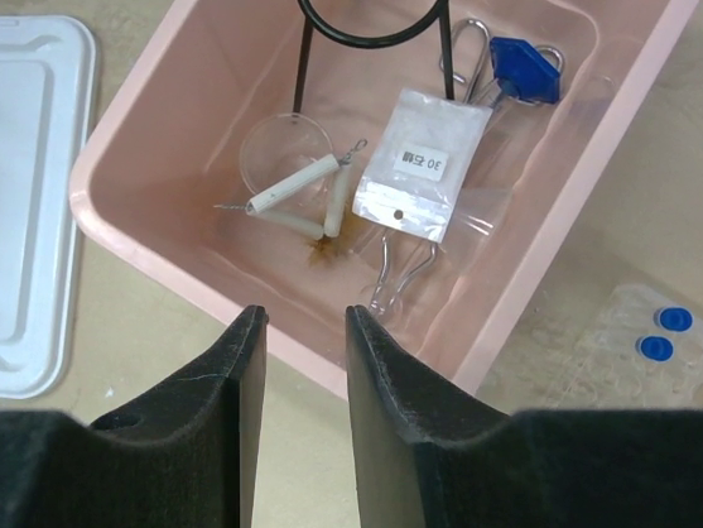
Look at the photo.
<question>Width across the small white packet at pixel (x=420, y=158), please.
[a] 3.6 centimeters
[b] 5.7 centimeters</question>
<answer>b</answer>
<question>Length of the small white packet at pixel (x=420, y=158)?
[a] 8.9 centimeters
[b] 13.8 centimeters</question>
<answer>a</answer>
